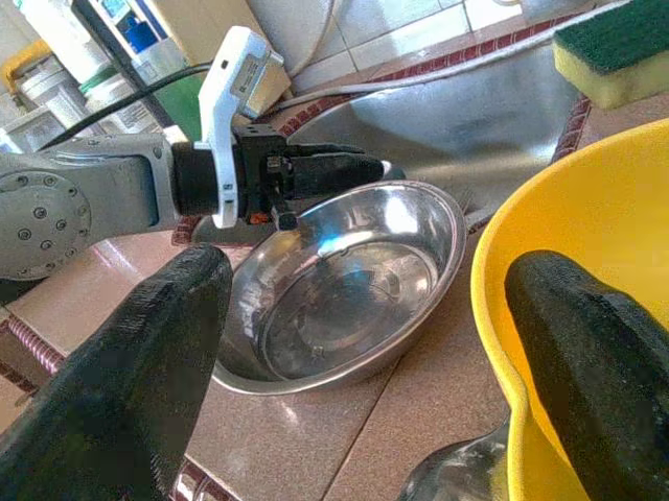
[request] Calculate the distance from the surface at (19, 272) to the surface at (585, 480).
[reply] ~22.4 centimeters
[request] 4.9 centimeters — is the surface at (585, 480) closer than that to the camera?
[reply] nope
[request] hey which is further back, the surface at (347, 124) or the surface at (19, 272)
[reply] the surface at (347, 124)
[request] what depth is the surface at (226, 170) at
[reply] ~24.5 centimeters
[request] What's the straight distance from the surface at (120, 219) over to the surface at (325, 81)?
[reply] ~54.9 centimeters
[request] I'd like the distance from the camera to the surface at (325, 81).
[reply] ~69.9 centimeters
